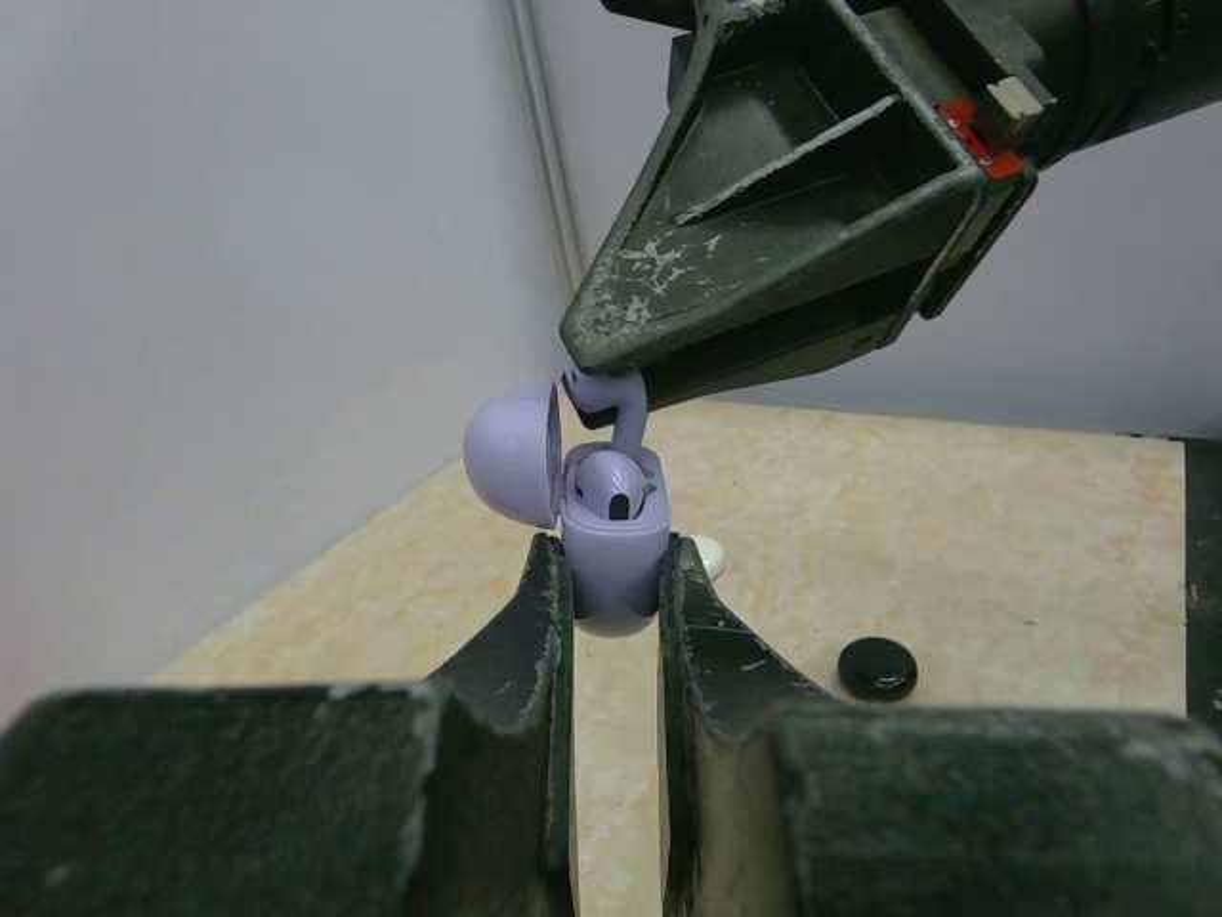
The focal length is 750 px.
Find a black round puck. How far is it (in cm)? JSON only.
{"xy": [875, 667], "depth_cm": 46.5}
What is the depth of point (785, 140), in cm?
15.4
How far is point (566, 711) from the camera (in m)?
0.098
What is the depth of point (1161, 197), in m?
0.634
